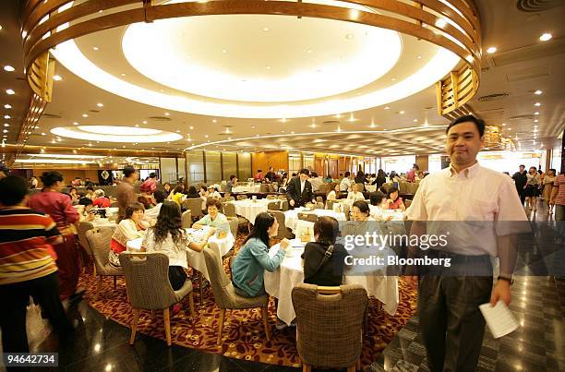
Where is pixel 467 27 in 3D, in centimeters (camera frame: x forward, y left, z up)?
(276, -199, 170)

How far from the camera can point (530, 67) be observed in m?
4.46

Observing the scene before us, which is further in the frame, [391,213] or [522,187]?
[522,187]

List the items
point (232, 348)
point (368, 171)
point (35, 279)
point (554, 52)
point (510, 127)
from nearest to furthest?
point (35, 279), point (232, 348), point (554, 52), point (510, 127), point (368, 171)

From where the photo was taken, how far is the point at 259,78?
6.46 m

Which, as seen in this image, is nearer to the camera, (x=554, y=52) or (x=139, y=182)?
(x=554, y=52)

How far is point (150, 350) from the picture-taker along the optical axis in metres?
2.58

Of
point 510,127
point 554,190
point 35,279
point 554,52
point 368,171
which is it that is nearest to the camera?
point 35,279

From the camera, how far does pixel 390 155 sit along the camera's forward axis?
98.6ft

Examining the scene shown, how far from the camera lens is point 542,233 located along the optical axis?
6.25 m

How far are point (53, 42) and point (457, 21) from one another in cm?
407

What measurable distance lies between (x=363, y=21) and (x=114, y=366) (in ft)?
12.8

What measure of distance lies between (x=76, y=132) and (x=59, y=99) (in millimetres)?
7153

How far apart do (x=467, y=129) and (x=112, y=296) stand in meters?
4.62

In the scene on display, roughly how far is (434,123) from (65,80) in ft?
37.8

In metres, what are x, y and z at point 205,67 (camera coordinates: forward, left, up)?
(5.79, 1.74, 2.66)

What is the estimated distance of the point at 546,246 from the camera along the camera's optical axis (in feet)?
17.1

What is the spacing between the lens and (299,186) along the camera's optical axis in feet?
21.4

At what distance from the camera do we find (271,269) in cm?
245

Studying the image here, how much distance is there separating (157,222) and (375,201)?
3743mm

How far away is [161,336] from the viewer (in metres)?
2.81

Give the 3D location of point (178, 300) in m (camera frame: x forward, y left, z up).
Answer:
(2.64, 1.07, -1.18)

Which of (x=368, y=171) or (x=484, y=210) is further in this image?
(x=368, y=171)
